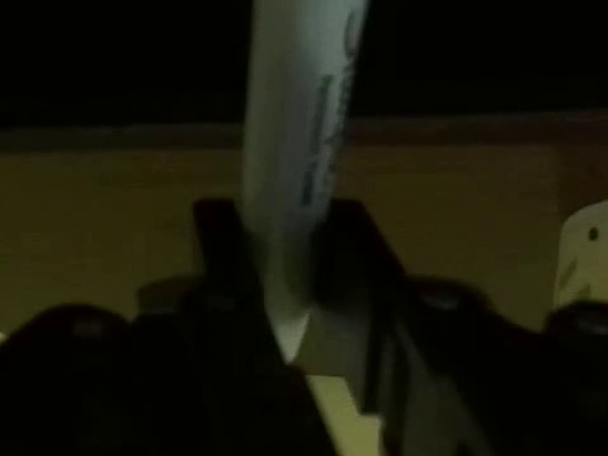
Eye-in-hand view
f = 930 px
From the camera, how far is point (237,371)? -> It's roughly 10.7 cm from the lens.
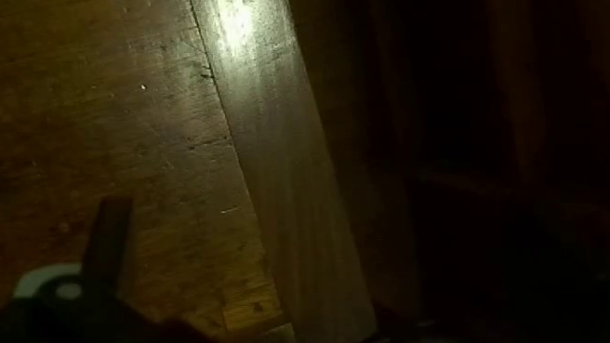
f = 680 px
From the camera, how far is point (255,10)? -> It's roughly 43.3 cm from the lens.
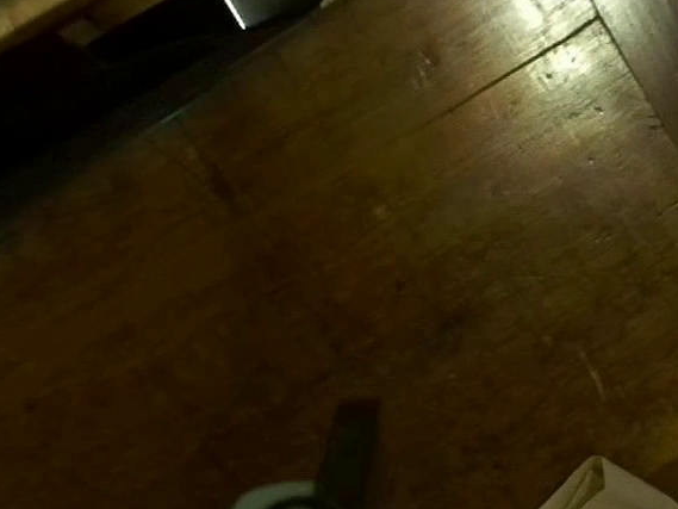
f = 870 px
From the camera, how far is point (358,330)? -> It's roughly 44.5 cm from the lens.
